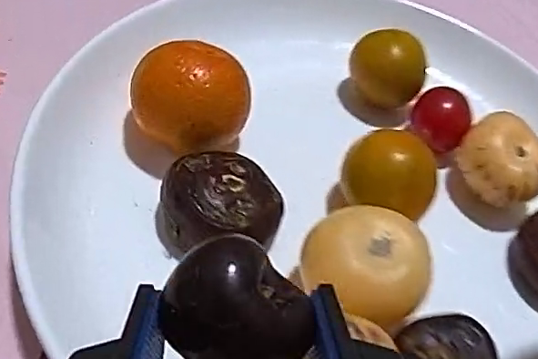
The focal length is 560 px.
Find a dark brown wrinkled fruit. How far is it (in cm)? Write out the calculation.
Position in the image: (213, 195)
Edge pixels: (161, 205), (279, 193)
Size in the image = sqrt((279 - 161)^2 + (205 - 193)^2) = 119 px
Actual size ≈ 4.1 cm
Distance from the camera = focal length * actual size / size in the image = 560 * 4.1 / 119 = 19.3 cm
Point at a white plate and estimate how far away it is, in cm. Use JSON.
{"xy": [86, 179], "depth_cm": 20.5}
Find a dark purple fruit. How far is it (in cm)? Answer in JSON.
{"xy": [233, 314], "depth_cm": 10.6}
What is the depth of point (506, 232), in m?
0.220
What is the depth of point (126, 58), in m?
0.236
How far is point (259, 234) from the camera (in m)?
0.186
